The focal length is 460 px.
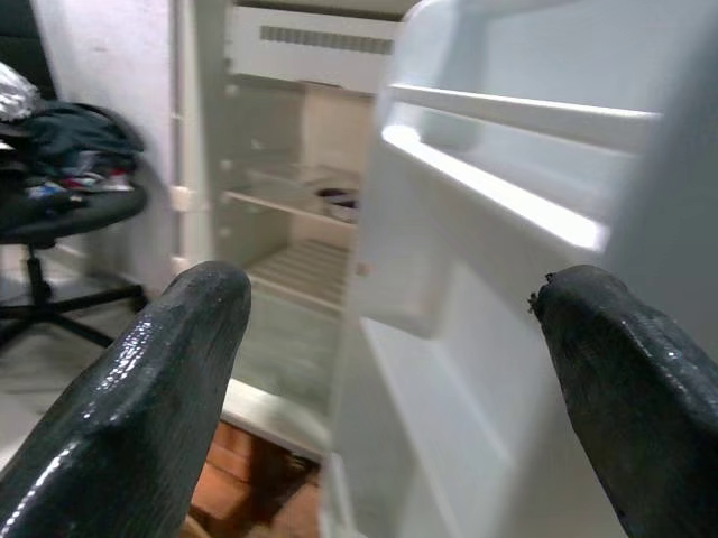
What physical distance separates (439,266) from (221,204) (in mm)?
489

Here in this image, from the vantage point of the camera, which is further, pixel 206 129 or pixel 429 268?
pixel 206 129

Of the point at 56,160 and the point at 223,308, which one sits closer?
the point at 223,308

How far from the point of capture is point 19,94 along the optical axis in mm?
1082

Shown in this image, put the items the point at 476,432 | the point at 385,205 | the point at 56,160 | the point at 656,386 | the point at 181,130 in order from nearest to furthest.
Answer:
1. the point at 656,386
2. the point at 476,432
3. the point at 385,205
4. the point at 181,130
5. the point at 56,160

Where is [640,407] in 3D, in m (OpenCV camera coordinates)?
(0.042, 0.021, 0.067)

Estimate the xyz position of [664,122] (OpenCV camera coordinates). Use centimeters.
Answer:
(9.9, -4.6, 14.6)

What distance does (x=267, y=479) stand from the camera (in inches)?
37.55

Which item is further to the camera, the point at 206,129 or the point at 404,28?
the point at 206,129

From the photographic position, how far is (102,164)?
117.3 cm

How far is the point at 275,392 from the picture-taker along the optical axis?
35.38 inches

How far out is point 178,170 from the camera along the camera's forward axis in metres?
0.73

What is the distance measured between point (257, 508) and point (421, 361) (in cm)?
67.9

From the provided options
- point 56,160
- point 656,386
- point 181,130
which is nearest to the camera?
point 656,386

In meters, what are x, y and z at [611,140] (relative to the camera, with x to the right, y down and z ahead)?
(0.095, -0.047, 0.169)

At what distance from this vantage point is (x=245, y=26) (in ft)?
2.31

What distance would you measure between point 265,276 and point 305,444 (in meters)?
0.32

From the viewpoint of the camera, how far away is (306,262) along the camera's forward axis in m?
0.94

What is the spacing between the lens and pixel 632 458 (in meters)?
0.07

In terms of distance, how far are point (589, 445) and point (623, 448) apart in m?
0.01

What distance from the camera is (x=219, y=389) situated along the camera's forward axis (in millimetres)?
83

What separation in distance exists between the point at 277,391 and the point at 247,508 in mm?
242

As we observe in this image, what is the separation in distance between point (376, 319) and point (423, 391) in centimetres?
12.5
